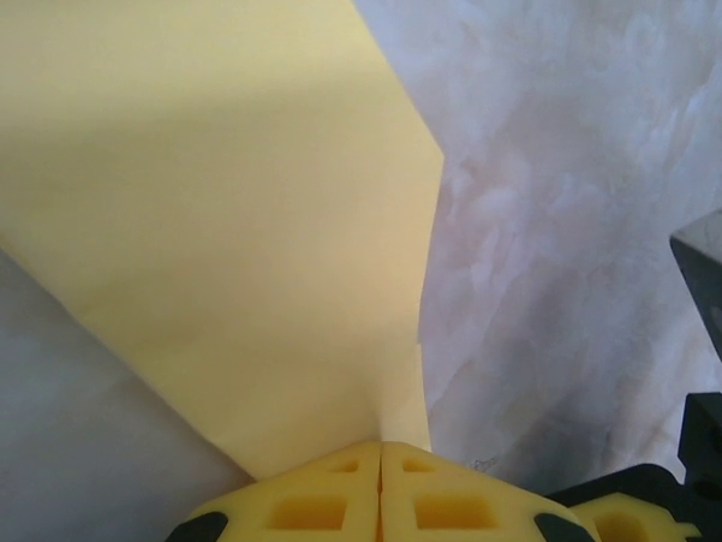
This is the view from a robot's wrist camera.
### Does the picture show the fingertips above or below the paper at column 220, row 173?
below

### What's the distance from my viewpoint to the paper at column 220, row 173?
~6.5 cm

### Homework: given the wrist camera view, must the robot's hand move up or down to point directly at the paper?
up

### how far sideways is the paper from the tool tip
2.2 cm to the left

